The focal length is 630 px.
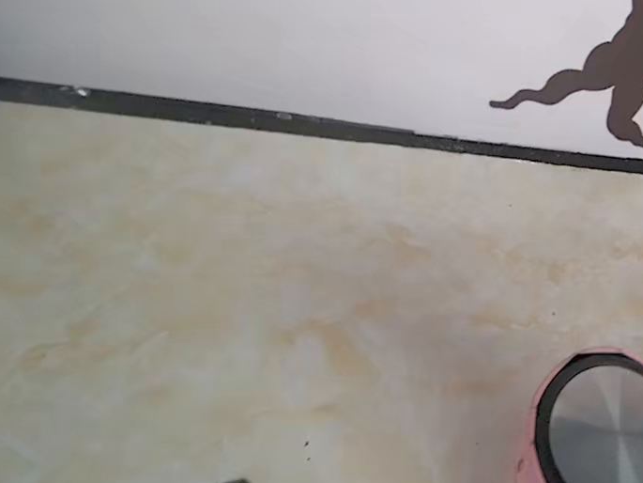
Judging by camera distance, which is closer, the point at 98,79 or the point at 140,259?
the point at 140,259

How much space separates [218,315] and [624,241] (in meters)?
0.324

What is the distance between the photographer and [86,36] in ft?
2.032

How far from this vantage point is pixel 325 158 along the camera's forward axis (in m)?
0.584

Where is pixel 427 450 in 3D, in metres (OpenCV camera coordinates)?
(0.070, 0.128, 0.432)

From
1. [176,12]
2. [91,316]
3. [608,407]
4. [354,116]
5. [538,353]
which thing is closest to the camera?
[608,407]

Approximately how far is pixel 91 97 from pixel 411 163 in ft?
0.934

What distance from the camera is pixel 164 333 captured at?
50.2cm

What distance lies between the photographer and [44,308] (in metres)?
0.523

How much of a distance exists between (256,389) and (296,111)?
10.34 inches

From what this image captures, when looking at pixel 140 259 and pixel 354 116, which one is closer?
pixel 140 259

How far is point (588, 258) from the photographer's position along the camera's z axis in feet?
1.647

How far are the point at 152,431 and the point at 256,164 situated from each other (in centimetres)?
21.2

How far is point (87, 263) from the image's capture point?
0.539 m

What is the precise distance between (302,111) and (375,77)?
81 millimetres

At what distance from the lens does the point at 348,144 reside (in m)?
0.593

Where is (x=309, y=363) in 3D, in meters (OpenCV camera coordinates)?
(-0.003, 0.077, 0.478)

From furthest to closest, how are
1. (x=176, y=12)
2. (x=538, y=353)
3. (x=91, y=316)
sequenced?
(x=176, y=12) → (x=91, y=316) → (x=538, y=353)

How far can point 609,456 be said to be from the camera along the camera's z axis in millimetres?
200

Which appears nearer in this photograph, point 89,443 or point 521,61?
point 89,443

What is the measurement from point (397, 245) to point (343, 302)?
6.2 cm

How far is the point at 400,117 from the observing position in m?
0.615

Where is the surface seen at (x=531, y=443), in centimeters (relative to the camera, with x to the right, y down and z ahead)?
(6.9, 6.4, 21.0)
